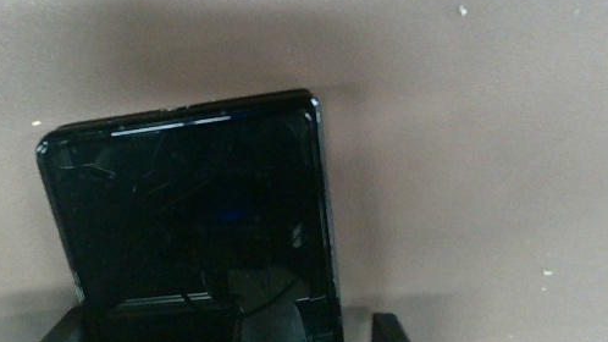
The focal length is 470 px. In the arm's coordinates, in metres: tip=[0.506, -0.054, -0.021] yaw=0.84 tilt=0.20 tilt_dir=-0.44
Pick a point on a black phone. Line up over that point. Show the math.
Black phone: pixel (194, 213)
Going straight down, the gripper lands at: (238, 324)
Error right in the image ~ -0.010 m
Error up in the image ~ 0.054 m
Image right, in the arm's axes = (cos(yaw), sin(yaw)) = (cos(0.84), sin(0.84)) = (0.667, 0.745)
Image up, in the arm's axes = (-sin(yaw), cos(yaw)) = (-0.745, 0.667)
Move = error right * image right + error up * image up = -0.010 * (0.667, 0.745) + 0.054 * (-0.745, 0.667) = (-0.047, 0.029) m
Goal = tip + move = (0.506, -0.054) + (-0.047, 0.029) = (0.459, -0.025) m
Distance to move = sqrt((-0.047)**2 + 0.029**2) = 0.055 m
Lined up before moving (within 0.02 m)? 0.055 >= 0.02, so no
